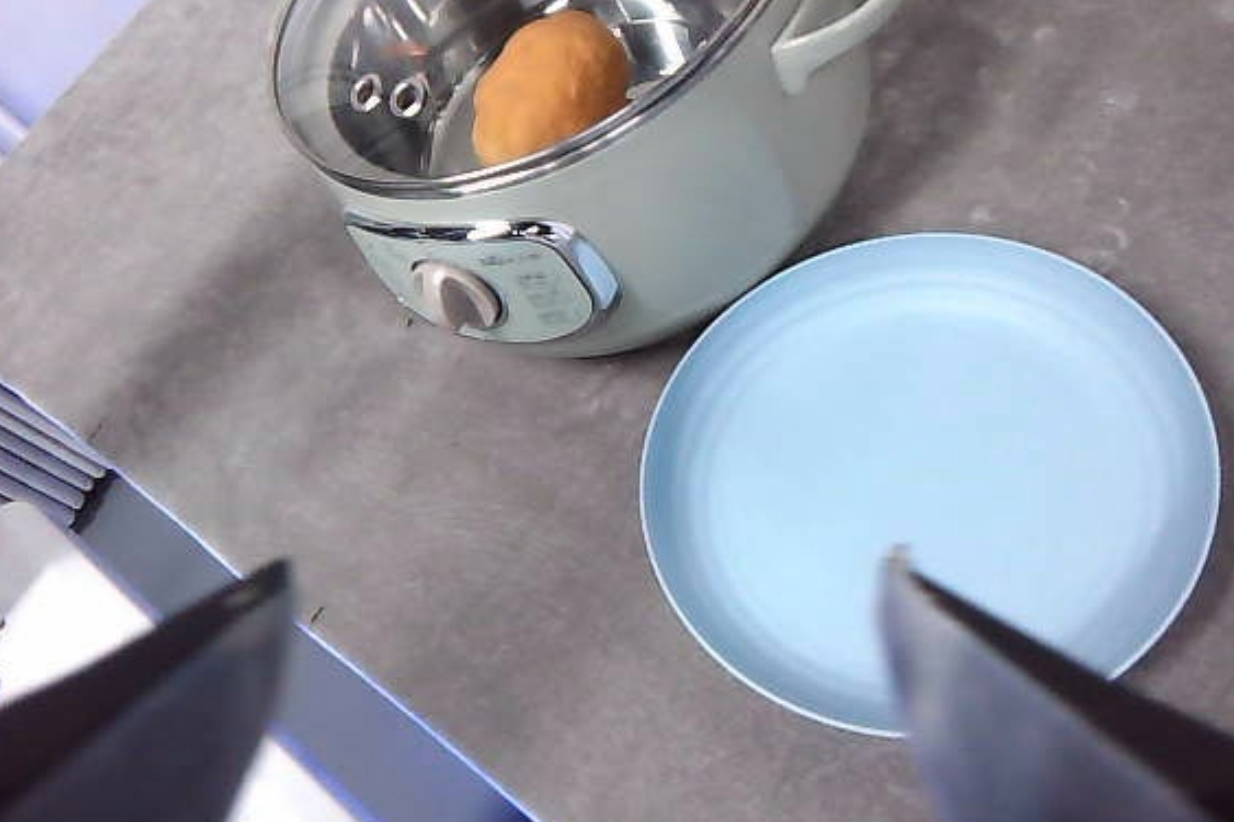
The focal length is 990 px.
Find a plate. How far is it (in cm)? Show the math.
Position in the image: (934, 476)
Edge pixels: (647, 553), (1207, 399)
Size in pixels = √((1207 - 647)² + (553 - 399)²) = 581 px
Physical size ≈ 20.2 cm
Depth = focal length · physical size / size in pixels = 990 · 20.2 / 581 = 34.4 cm
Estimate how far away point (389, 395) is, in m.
0.509
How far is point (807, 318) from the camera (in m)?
0.422
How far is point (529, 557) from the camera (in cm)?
42.9
